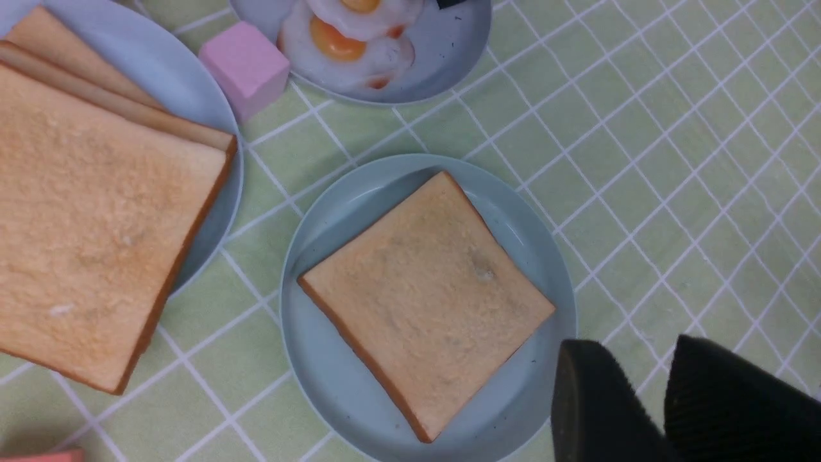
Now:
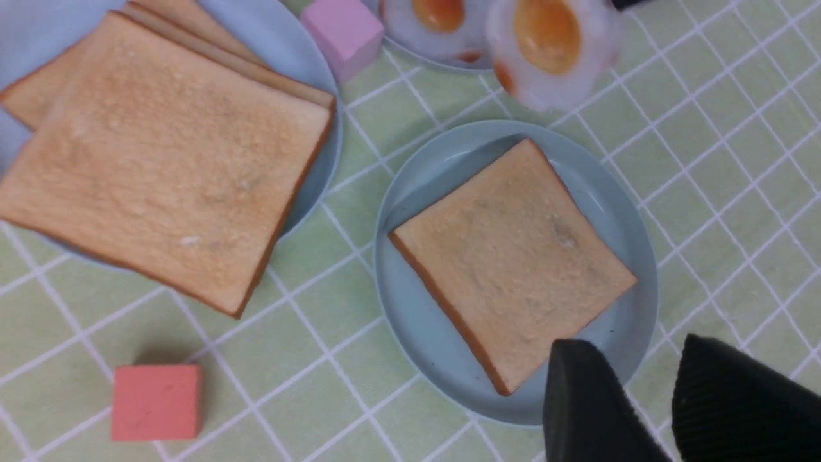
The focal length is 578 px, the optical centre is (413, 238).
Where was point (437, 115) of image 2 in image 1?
[348, 150]
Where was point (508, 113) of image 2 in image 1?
[423, 146]
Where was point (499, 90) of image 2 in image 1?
[413, 121]
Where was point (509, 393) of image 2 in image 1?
[430, 440]
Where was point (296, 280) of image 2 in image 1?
[192, 338]
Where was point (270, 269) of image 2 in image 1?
[162, 329]
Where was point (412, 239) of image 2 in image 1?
[323, 284]
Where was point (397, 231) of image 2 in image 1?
[307, 276]
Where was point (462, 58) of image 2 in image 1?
[369, 85]
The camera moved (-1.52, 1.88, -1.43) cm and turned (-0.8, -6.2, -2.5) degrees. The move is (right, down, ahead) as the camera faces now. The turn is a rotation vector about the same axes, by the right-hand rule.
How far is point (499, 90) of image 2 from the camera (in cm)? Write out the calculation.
In image 1: (413, 121)
Lens distortion: small
Without the rotation = (413, 121) rotated by (0.8, 6.2, 2.5) degrees = (481, 113)
Disparity in y = 113 - 90 = 23 px
Pixels from centre = 113 - 238 = -125 px
Depth = (focal length * move down - pixels from centre * move ahead) / disparity = (578 * 1.88 - (-125) * (-1.43)) / 23 = (1086.64 - 178.75) / 23 = 907.89 / 23 = 39.5 cm
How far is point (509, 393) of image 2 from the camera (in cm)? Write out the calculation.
In image 1: (430, 440)
Lens distortion: small
Without the rotation = (430, 440) rotated by (0.8, 6.2, 2.5) degrees = (484, 435)
Disparity in y = 435 - 393 = 42 px
Pixels from centre = 435 - 238 = 197 px
Depth = (focal length * move down - pixels from centre * move ahead) / disparity = (578 * 1.88 - 197 * (-1.43)) / 42 = (1086.64 - (-281.71)) / 42 = 1368.35 / 42 = 32.6 cm
